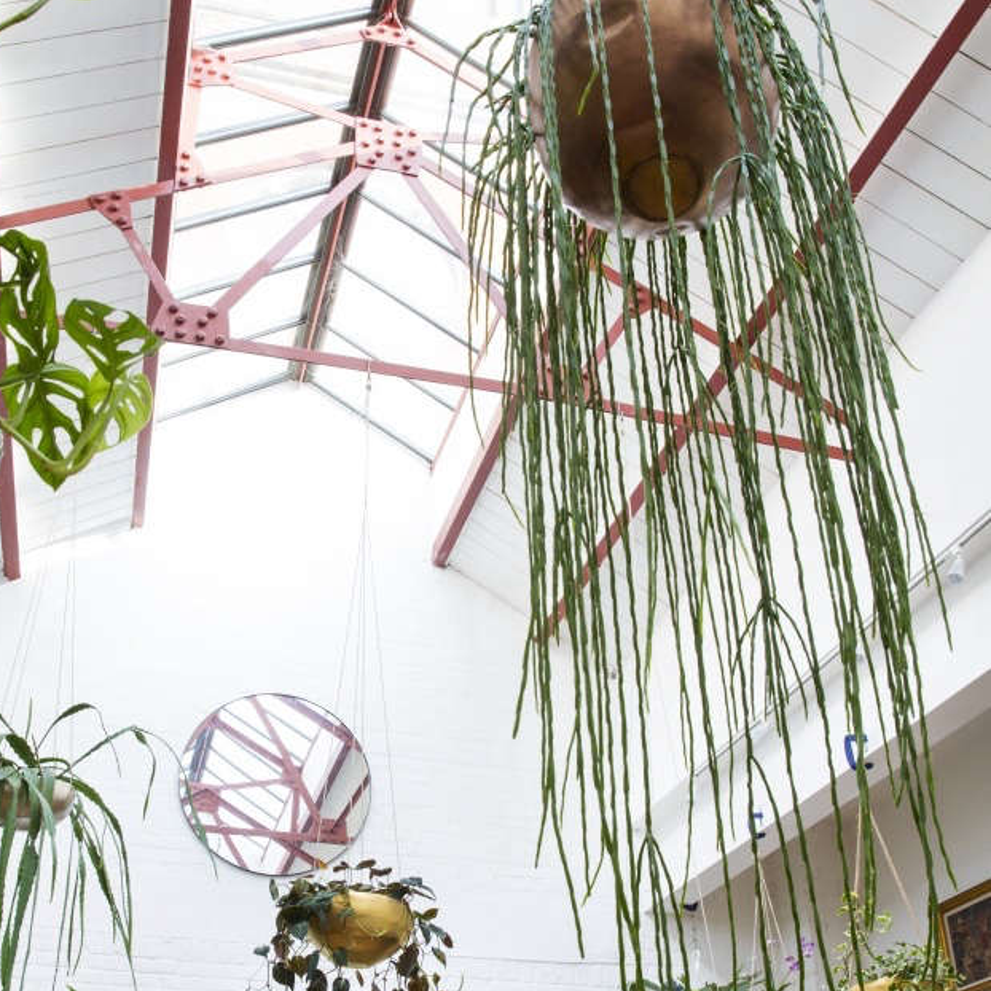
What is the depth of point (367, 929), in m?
3.201
